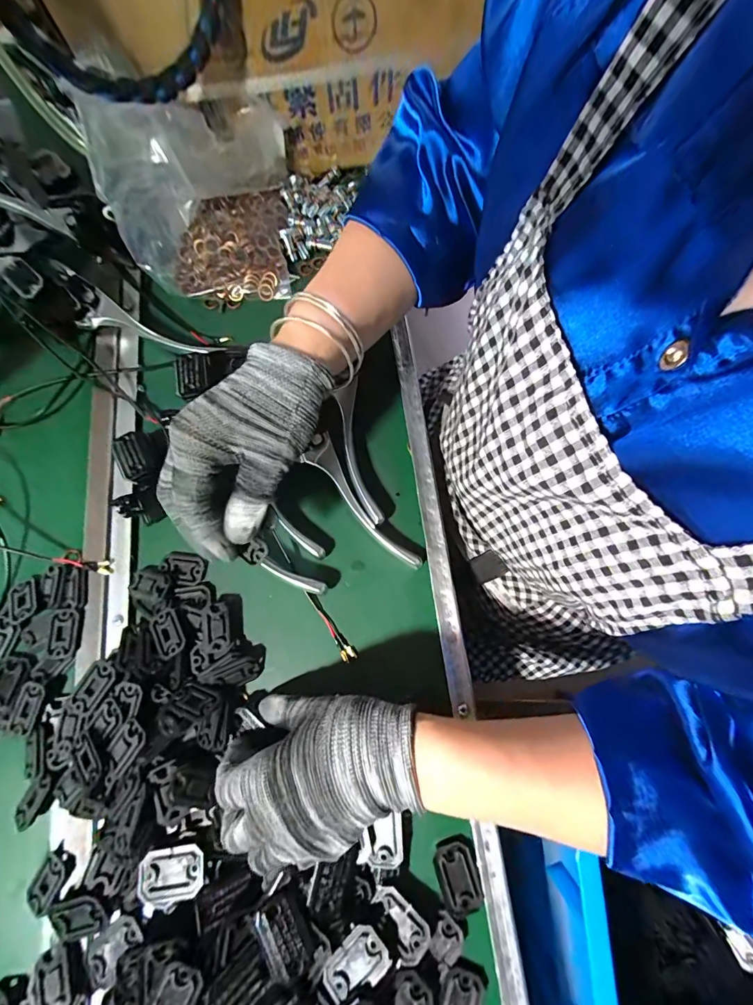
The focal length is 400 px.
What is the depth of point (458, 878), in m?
0.276
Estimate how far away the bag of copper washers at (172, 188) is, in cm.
37.3
